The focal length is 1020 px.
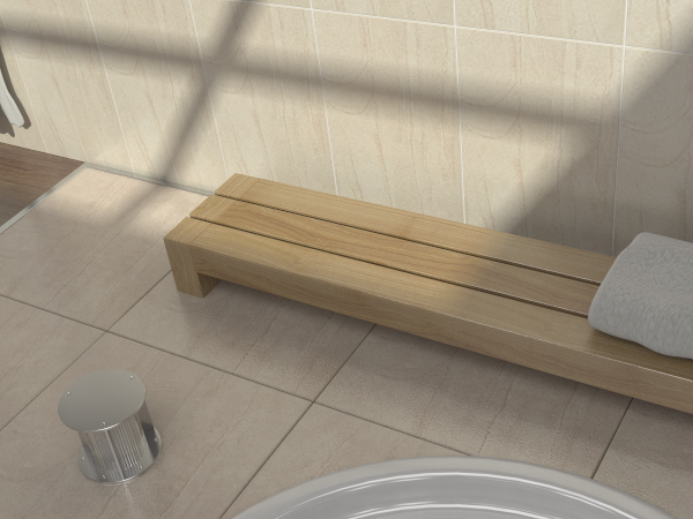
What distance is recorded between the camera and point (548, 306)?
177 centimetres

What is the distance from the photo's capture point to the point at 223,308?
6.83 feet

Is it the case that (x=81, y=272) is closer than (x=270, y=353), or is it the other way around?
(x=270, y=353)

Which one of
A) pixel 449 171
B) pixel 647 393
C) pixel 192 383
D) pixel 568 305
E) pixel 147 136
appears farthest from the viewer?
pixel 147 136

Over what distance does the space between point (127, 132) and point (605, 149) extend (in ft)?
3.90

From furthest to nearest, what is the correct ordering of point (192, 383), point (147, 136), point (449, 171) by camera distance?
point (147, 136), point (449, 171), point (192, 383)

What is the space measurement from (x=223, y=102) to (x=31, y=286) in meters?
0.59

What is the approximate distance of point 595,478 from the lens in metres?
1.63

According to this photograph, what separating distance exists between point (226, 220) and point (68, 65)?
0.68 metres

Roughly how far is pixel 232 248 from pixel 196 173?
49cm

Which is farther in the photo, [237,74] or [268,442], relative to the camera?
[237,74]

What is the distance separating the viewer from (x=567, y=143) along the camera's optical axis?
1.87m

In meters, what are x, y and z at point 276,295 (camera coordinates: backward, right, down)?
(-2.10, -0.14, 0.07)

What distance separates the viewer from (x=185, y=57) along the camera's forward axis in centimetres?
223

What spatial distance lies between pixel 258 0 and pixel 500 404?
92 centimetres

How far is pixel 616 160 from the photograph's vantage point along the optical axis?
1.84m

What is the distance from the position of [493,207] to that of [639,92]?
1.30 ft

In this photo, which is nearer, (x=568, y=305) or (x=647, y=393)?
(x=647, y=393)

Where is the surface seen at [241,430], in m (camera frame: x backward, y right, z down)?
(-1.80, -0.18, 0.30)

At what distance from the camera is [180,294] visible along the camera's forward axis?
7.01 feet

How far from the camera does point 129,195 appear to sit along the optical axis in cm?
248

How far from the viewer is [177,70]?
2271 mm

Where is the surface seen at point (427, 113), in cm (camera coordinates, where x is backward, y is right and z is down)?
(-199, 16, -28)
